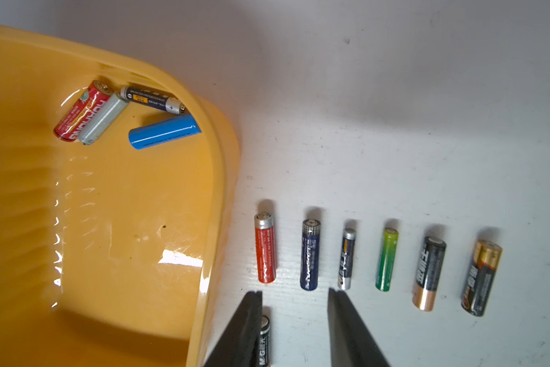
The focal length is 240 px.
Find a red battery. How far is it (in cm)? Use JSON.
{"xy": [98, 92], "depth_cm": 16.3}
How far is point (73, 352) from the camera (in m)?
0.203
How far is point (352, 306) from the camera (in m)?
0.082
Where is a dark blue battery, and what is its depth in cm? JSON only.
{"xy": [312, 226], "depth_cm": 17.0}
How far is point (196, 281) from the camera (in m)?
0.193
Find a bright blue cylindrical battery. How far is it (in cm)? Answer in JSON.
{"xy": [165, 131], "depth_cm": 16.4}
